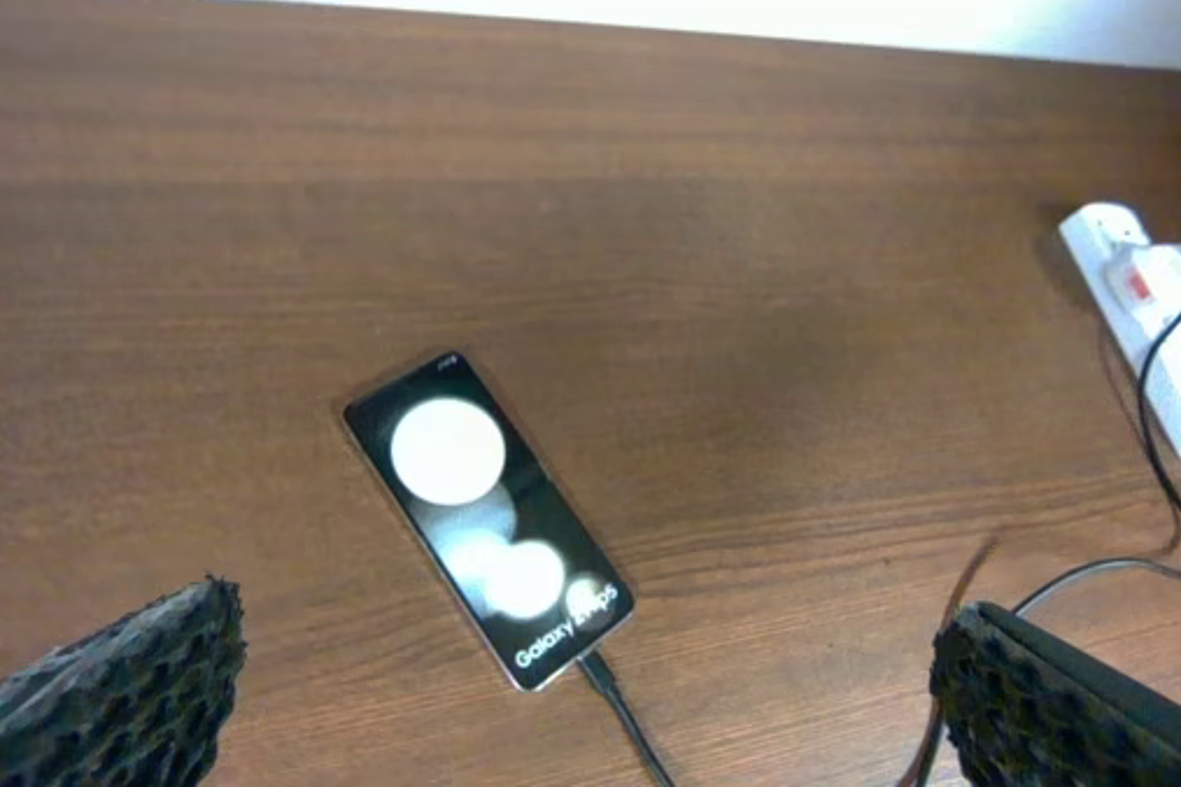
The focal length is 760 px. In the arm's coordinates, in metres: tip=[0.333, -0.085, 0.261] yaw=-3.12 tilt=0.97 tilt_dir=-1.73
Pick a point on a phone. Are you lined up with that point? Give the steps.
Phone: at (539, 587)
Where the gripper would land if it went straight down: (437, 730)
Offset right in the picture: about 0.041 m
Offset up in the picture: about 0.063 m
Picture right, in the arm's axes = (cos(yaw), sin(yaw)) = (cos(-3.12), sin(-3.12)) = (-1.000, -0.022)
Picture up, in the arm's axes = (-sin(yaw), cos(yaw)) = (0.022, -1.000)
Move = offset right * picture right + offset up * picture up = 0.041 * (-1.000, -0.022) + 0.063 * (0.022, -1.000) = (-0.040, -0.064) m
New position = tip + move = (0.333, -0.085) + (-0.040, -0.064) = (0.293, -0.149) m
Length of the move = sqrt((-0.040)^2 + (-0.064)^2) = 0.075 m
Lined up (within 0.02 m)? 0.075 >= 0.02, so no
